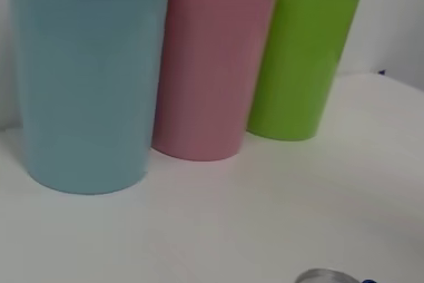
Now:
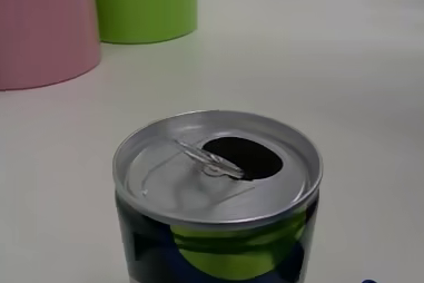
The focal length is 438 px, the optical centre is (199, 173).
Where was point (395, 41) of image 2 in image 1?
out of view
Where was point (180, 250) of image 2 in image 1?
out of view
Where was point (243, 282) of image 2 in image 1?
out of view
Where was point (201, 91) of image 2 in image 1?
[313, 197]
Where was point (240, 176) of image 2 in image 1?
out of view
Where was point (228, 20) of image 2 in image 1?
[344, 131]
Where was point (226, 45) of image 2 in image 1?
[338, 157]
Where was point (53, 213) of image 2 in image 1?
[210, 266]
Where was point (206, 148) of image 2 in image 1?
out of view
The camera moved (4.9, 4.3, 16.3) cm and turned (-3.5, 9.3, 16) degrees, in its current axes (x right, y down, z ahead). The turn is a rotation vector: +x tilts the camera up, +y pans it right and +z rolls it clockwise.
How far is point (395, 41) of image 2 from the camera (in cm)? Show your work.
Same point in image 1: out of view, so can't triangulate
Depth ≈ 50.1 cm
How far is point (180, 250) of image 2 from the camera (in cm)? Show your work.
Same point in image 1: out of view, so can't triangulate
Depth ≈ 9.5 cm
